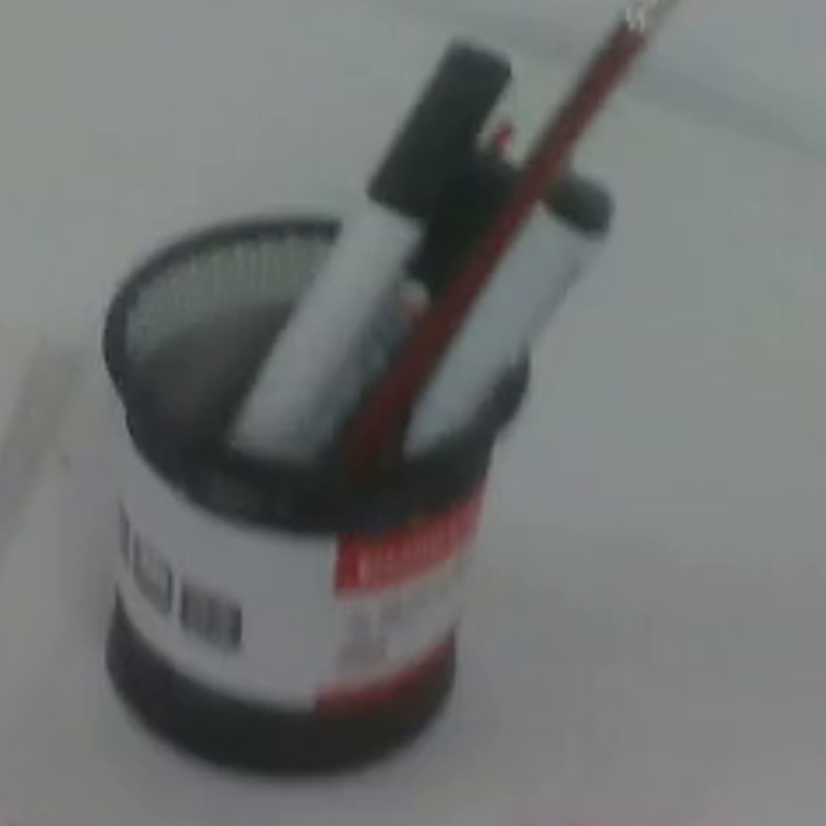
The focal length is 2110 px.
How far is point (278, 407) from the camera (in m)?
0.46
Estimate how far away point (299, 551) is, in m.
0.46
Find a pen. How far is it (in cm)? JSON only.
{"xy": [435, 145], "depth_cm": 45.5}
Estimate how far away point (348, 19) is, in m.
0.84
